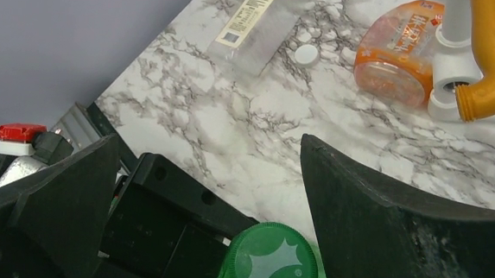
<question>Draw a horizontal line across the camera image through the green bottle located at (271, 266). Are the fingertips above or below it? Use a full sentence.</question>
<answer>The fingertips appear above the green bottle located at (271, 266) in the camera image.</answer>
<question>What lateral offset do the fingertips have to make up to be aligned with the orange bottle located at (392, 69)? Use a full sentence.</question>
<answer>Measured left/right from the fingertips, the orange bottle located at (392, 69) sits 22.7 centimeters right.</answer>
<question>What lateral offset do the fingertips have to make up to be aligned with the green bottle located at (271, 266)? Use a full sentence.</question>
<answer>Measured left/right from the fingertips, the green bottle located at (271, 266) sits 2.2 centimeters right.</answer>
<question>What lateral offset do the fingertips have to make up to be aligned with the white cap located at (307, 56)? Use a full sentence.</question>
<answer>Measured left/right from the fingertips, the white cap located at (307, 56) sits 15.1 centimeters right.</answer>
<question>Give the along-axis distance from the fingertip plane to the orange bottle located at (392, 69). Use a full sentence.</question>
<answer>For the fingertips to be even with the orange bottle located at (392, 69), the arm must advance 22.7 centimeters.</answer>
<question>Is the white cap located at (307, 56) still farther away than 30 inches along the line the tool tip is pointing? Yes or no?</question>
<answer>no</answer>
